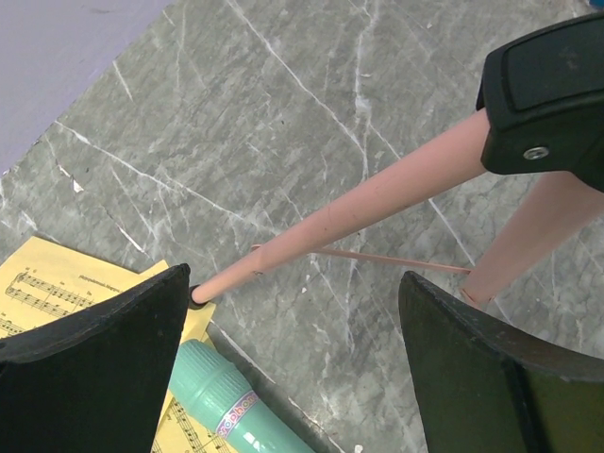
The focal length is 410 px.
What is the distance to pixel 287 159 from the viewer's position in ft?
1.218

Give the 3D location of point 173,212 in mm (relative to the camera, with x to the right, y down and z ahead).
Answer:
(-119, -13, 381)

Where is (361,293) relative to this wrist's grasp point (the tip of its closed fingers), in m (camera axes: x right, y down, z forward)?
(0.050, 0.034, 0.169)

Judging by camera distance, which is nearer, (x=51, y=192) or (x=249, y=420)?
(x=249, y=420)

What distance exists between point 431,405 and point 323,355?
0.685 feet

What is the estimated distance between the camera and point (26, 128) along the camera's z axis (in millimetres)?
438

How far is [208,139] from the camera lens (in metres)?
0.398

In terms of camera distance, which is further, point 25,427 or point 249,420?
point 249,420

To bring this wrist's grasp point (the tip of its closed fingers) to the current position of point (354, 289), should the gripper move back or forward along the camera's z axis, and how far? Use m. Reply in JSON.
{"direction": "forward", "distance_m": 0.172}

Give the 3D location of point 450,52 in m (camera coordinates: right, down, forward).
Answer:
(0.136, -0.159, 0.368)

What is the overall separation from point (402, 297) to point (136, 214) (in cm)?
31.4

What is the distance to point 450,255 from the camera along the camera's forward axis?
31.2cm

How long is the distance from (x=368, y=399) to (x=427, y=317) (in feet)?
0.680

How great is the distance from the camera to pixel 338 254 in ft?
1.084

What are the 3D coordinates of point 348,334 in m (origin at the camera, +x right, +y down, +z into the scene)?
(0.036, 0.083, 0.311)

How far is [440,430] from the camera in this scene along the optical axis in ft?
0.329

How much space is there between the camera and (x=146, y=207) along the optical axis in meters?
0.389

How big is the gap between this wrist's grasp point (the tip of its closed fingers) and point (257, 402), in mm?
175

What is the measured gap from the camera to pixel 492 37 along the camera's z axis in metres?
0.363

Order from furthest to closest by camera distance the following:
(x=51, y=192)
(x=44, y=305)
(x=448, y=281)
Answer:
(x=51, y=192)
(x=44, y=305)
(x=448, y=281)

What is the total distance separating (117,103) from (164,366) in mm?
392

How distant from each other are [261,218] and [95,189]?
181mm

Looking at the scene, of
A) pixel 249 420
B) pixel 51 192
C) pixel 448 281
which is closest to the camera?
pixel 249 420

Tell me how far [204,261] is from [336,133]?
0.537 feet

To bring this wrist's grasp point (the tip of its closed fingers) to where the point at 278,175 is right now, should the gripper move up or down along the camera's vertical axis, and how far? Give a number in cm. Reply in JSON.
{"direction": "up", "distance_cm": 6.5}

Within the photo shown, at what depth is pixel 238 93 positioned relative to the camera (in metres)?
0.407

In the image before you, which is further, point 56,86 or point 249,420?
point 56,86
